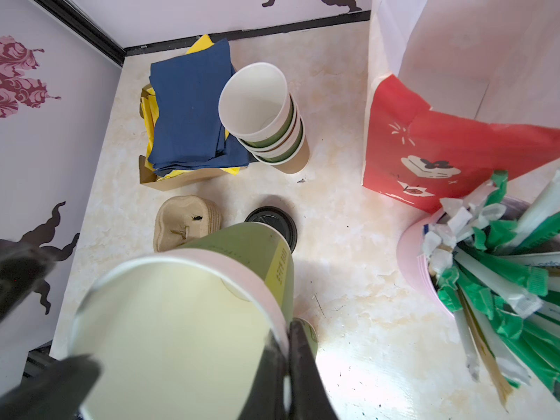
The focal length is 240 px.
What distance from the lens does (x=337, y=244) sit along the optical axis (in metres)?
0.376

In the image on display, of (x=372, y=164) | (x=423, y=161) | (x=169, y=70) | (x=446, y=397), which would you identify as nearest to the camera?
(x=423, y=161)

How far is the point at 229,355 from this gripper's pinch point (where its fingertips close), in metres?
0.066

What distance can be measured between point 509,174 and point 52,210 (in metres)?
0.823

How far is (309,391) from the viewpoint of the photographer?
6.3cm

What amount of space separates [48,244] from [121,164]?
25.5 centimetres

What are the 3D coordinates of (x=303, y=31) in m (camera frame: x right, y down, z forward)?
(0.049, -0.335, 0.453)

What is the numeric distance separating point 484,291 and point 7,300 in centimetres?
22.1

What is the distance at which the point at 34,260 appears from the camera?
97 mm

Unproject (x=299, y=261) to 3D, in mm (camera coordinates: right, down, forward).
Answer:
(32, 79, 393)

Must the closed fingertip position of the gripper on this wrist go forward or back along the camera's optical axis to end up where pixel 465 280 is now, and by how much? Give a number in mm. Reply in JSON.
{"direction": "forward", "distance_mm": 56}

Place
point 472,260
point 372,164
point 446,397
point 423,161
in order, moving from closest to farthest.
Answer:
1. point 423,161
2. point 472,260
3. point 372,164
4. point 446,397

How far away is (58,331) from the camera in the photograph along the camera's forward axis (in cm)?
55.6

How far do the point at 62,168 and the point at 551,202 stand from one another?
84.9 centimetres

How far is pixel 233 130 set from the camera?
28.1 cm

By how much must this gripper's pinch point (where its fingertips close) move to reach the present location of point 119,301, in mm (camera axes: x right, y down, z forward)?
(-71, -9, 10)

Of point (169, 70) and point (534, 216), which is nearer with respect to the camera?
point (534, 216)

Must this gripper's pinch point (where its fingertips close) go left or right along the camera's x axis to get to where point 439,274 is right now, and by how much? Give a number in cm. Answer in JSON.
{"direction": "right", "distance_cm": 9.9}

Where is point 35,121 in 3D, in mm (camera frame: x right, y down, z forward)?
(-546, -186, 534)

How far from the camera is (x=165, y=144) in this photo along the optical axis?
1.561ft

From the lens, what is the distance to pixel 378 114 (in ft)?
0.507

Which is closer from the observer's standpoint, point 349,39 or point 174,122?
point 349,39

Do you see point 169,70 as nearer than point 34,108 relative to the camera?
Yes

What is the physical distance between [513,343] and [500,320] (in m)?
0.021

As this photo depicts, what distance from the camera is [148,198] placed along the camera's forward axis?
52.3 cm

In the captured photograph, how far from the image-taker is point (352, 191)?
379mm

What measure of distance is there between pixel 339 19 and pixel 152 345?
0.562 metres
